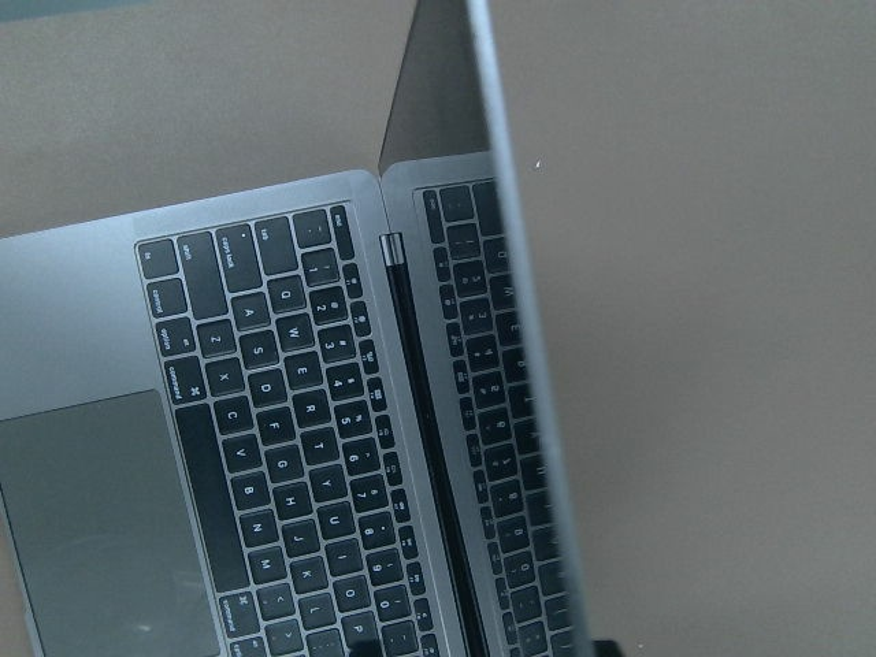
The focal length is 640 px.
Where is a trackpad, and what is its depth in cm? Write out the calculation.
Location: (89, 479)
Edges: (19, 559), (187, 519)
Apparent span = sqrt((187 - 19)^2 + (559 - 519)^2) = 173 px
Actual span: about 8.4 cm
Depth = focal length * actual span / apparent span = 640 * 8.4 / 173 = 31.1 cm
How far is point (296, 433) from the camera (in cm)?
31.1
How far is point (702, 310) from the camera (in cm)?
33.6
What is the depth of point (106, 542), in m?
0.31
